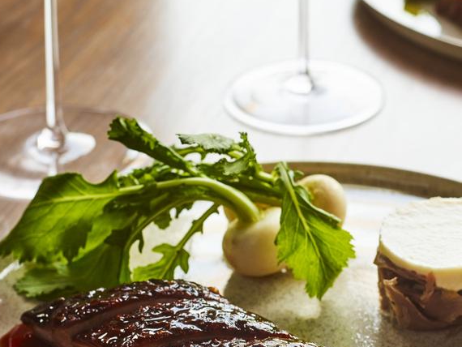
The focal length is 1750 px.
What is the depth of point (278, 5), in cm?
99.2
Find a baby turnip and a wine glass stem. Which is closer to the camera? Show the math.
Baby turnip: at (254, 245), depth ~ 71.1 cm
Wine glass stem: at (52, 52), depth ~ 81.6 cm
Compare the depths: 71.1 < 81.6
Answer: baby turnip
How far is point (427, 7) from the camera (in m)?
0.936
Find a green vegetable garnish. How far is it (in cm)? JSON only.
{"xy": [157, 194], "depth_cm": 69.9}
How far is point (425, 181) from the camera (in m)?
0.757
